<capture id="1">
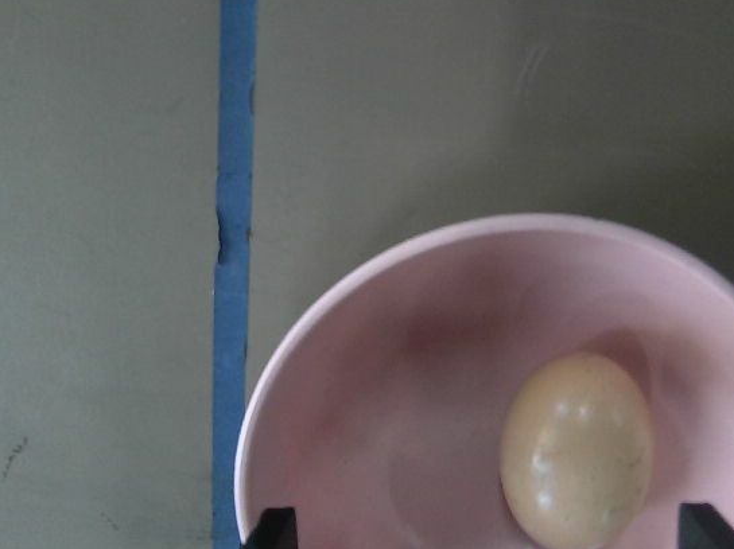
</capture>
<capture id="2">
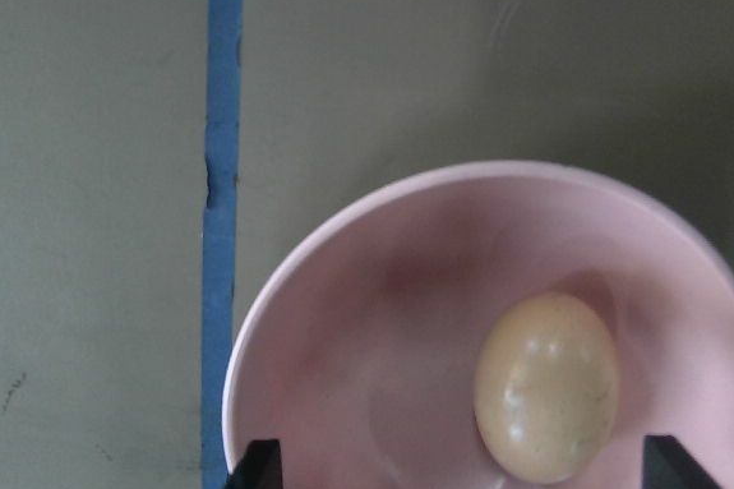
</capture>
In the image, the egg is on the right.
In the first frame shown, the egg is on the right.
